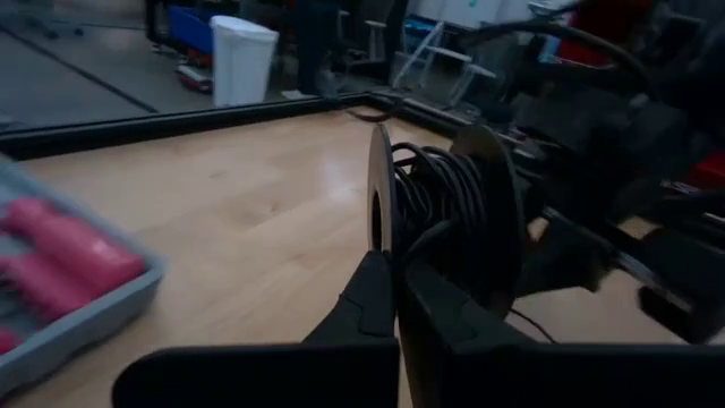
What is the remaining forward travel for the fingers to reach the black two-flanged spool near column 479, row 261? (Unit: centimeters)
about 0.8 centimetres

Is the black two-flanged spool near column 479, row 261 located at the right of the gripper, in this picture? (yes/no)
yes

